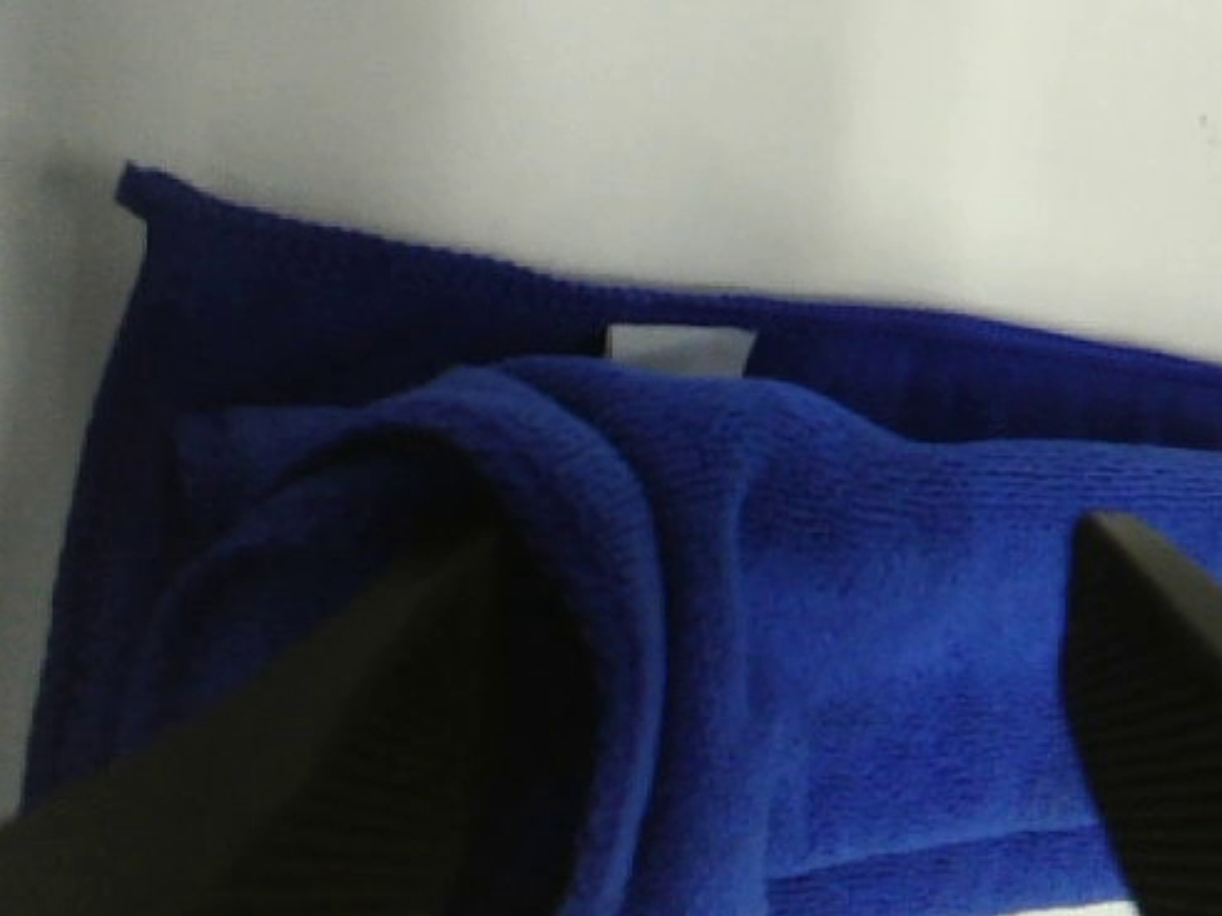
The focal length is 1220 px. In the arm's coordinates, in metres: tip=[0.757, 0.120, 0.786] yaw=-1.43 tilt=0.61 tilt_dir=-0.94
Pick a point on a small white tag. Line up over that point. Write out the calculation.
Small white tag: at (678, 344)
Going straight down, the gripper lands at: (705, 563)
Gap right in the picture ≈ 0.019 m (measured in the arm's xy plane; from this camera angle, the point appears left of the landing spot)
Gap up in the picture ≈ 0.018 m
Picture right, in the arm's axes = (cos(yaw), sin(yaw)) = (cos(-1.43), sin(-1.43)) = (0.140, -0.990)
Picture up, in the arm's axes = (-sin(yaw), cos(yaw)) = (0.990, 0.140)
Move = gap right * picture right + gap up * picture up = 0.019 * (0.140, -0.990) + 0.018 * (0.990, 0.140) = (0.020, -0.016) m
New position = tip + move = (0.757, 0.120) + (0.020, -0.016) = (0.777, 0.104) m
Distance to move = sqrt(0.020^2 + (-0.016)^2) = 0.026 m
Lined up already (within 0.02 m)? 0.026 >= 0.02, so no
